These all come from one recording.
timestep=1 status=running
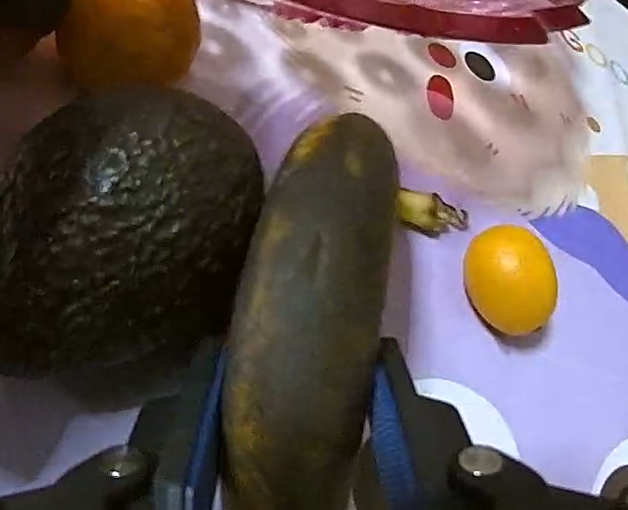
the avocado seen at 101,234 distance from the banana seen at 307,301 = 4 cm
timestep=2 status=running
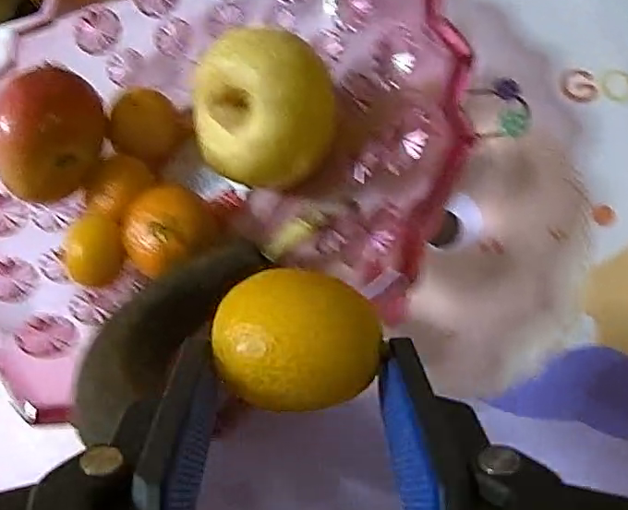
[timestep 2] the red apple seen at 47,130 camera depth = 24 cm
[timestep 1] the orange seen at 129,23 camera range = 14 cm
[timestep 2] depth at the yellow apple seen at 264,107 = 22 cm
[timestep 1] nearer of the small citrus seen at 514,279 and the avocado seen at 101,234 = the avocado
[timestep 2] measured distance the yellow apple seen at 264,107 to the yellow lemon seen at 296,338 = 14 cm
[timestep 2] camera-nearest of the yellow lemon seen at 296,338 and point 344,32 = the yellow lemon seen at 296,338
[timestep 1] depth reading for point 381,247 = 11 cm
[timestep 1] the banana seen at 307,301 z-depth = 10 cm
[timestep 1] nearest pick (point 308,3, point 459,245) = point 308,3
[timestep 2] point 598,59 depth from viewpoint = 26 cm
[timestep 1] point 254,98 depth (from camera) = 19 cm
